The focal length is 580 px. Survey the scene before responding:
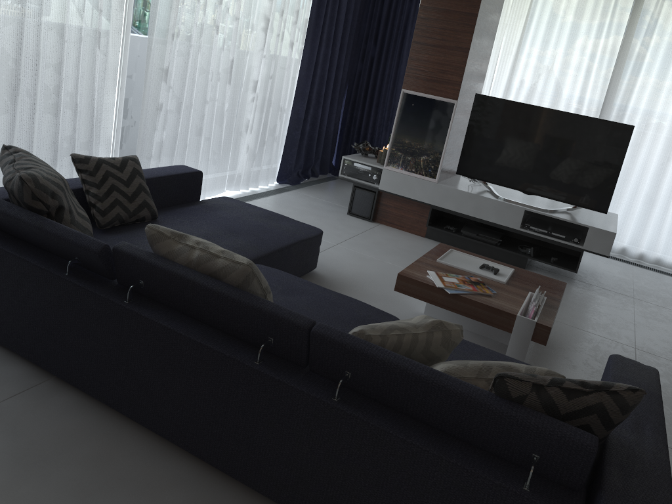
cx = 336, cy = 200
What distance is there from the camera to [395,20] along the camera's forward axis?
21.0 feet

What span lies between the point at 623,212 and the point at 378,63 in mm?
2989

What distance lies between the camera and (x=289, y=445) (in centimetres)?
175

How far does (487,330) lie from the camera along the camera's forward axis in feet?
10.9

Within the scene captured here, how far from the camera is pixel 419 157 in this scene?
494 cm

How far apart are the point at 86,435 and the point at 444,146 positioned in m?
3.58

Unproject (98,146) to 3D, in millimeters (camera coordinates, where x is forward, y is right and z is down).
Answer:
(3825, -1565, -354)

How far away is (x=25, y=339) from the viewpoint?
2251 mm

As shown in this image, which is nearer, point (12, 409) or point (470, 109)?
point (12, 409)

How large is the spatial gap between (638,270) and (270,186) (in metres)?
3.57

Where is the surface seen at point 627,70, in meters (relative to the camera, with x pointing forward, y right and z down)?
(5.52, 2.78, -1.24)

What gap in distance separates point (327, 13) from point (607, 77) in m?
2.79

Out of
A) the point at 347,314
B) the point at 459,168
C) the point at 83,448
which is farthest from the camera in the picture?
the point at 459,168

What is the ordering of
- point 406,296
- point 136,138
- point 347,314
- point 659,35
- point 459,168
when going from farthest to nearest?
point 659,35 → point 459,168 → point 136,138 → point 406,296 → point 347,314

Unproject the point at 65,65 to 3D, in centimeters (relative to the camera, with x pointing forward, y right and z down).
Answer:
(346, -162, -80)

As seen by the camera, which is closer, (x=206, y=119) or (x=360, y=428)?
(x=360, y=428)

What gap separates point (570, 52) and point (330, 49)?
2379mm

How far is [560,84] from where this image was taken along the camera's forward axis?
575 cm

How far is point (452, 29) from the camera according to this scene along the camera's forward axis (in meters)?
4.70

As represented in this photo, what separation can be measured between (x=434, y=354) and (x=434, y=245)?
3082mm

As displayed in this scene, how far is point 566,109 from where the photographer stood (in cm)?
579

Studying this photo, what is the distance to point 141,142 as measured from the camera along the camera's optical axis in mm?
4100

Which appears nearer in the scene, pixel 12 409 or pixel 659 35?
pixel 12 409
